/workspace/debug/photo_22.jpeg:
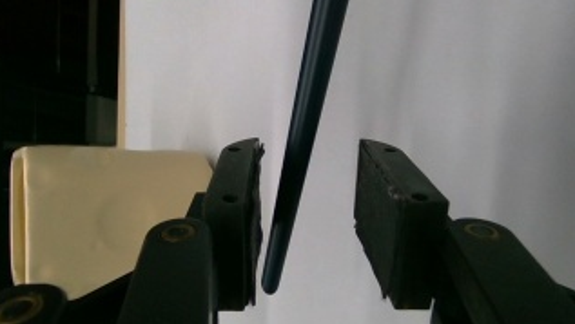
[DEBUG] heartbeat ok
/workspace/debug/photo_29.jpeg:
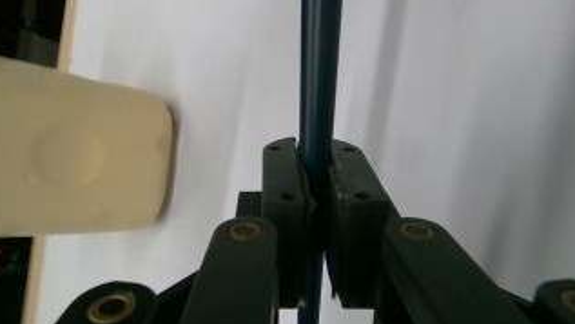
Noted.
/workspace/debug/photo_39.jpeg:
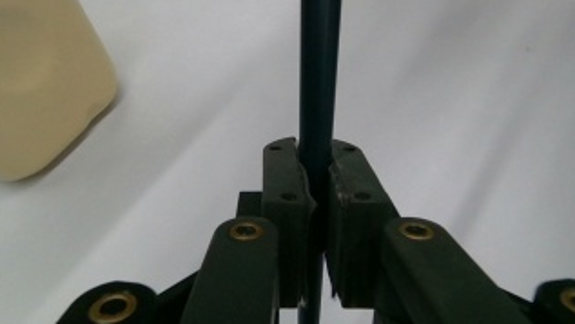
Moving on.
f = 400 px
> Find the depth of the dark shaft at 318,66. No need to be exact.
79 mm.
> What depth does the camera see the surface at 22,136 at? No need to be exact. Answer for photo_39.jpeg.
175 mm.
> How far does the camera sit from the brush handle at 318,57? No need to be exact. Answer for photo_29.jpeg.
78 mm.
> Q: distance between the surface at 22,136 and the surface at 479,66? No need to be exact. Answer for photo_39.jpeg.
233 mm.
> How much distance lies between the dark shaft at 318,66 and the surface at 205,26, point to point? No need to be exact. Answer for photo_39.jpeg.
192 mm.
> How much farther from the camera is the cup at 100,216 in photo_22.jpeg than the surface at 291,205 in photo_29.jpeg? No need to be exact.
128 mm.
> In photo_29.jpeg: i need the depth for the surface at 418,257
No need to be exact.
66 mm.
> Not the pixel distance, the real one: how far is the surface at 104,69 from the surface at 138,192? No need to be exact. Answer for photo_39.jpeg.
66 mm.
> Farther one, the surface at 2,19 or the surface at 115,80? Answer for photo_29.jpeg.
The surface at 2,19.
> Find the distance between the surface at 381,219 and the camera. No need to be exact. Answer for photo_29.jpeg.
79 mm.
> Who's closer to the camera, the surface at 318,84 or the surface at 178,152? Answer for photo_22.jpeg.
The surface at 318,84.
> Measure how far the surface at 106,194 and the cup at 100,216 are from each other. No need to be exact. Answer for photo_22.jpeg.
12 mm.
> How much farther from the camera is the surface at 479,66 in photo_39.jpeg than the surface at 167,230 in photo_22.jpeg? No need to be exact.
144 mm.
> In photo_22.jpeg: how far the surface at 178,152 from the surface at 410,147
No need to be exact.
151 mm.
